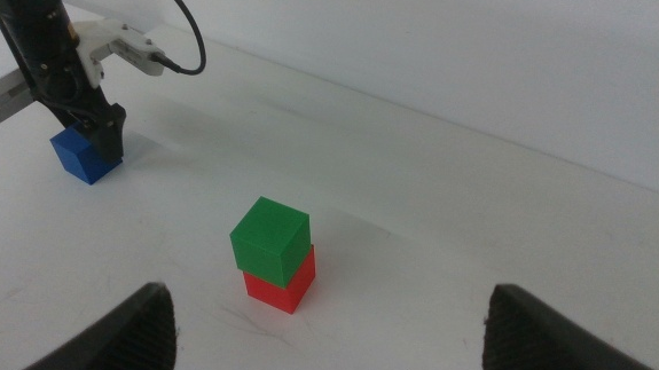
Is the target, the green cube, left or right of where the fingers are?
left

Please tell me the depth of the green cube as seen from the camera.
about 0.441 m

